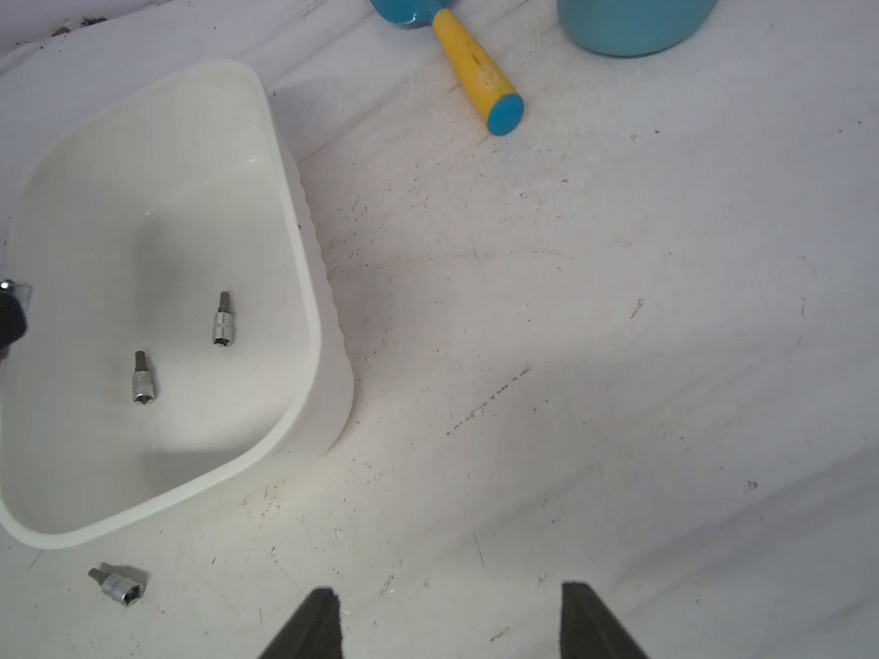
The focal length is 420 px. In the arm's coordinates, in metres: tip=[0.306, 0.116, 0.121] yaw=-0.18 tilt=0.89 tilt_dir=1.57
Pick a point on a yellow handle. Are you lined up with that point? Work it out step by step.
Yellow handle: at (488, 87)
Spot straight below the gripper: (499, 584)
Offset right in the image ≈ 0.008 m, after correcting for the viewing angle (in raw pixels, the point is left of the landing spot)
Offset up in the image ≈ 0.259 m
Image right, in the arm's axes = (cos(yaw), sin(yaw)) = (cos(-0.18), sin(-0.18)) = (0.984, -0.179)
Image up, in the arm's axes = (-sin(yaw), cos(yaw)) = (0.179, 0.984)
Move = offset right · image right + offset up · image up = 0.008 · (0.984, -0.179) + 0.259 · (0.179, 0.984) = (0.054, 0.253) m
Goal = tip + move = (0.306, 0.116) + (0.054, 0.253) = (0.360, 0.369) m
Length of the move = √(0.054² + 0.253²) = 0.259 m
Lined up (within 0.02 m)? 0.259 ≥ 0.02, so no
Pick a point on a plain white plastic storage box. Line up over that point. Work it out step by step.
Plain white plastic storage box: at (162, 215)
Spot straight below the gripper: (499, 584)
Offset right in the image ≈ -0.236 m
Offset up in the image ≈ 0.225 m
Image right, in the arm's axes = (cos(yaw), sin(yaw)) = (cos(-0.18), sin(-0.18)) = (0.984, -0.179)
Image up, in the arm's axes = (-sin(yaw), cos(yaw)) = (0.179, 0.984)
Move = offset right · image right + offset up · image up = -0.236 · (0.984, -0.179) + 0.225 · (0.179, 0.984) = (-0.192, 0.264) m
Goal = tip + move = (0.306, 0.116) + (-0.192, 0.264) = (0.114, 0.380) m
Length of the move = √((-0.192)² + 0.264²) = 0.326 m
Lined up to begin with (within 0.02 m)? 0.326 ≥ 0.02, so no
